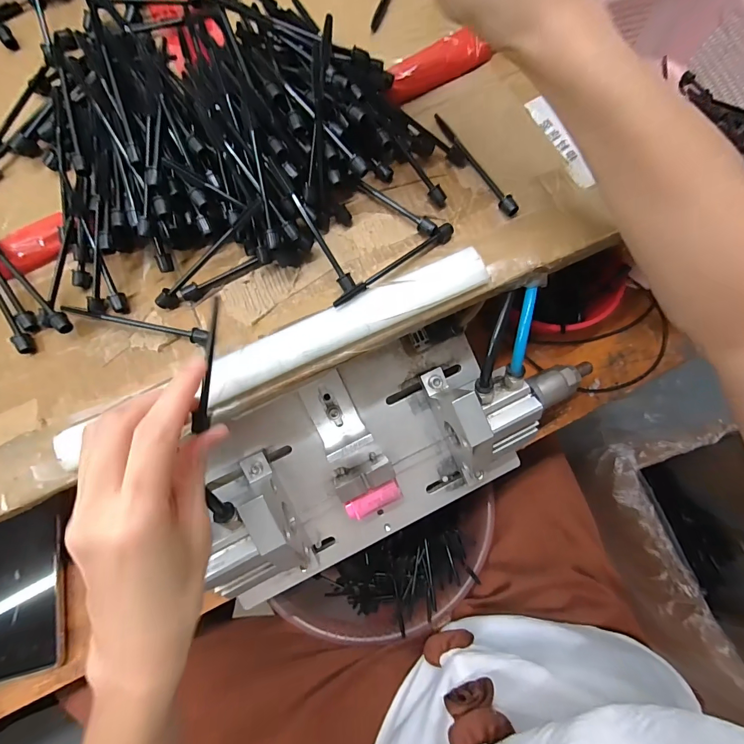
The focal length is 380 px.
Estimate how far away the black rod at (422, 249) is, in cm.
25.5
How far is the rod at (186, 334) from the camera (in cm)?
25.7
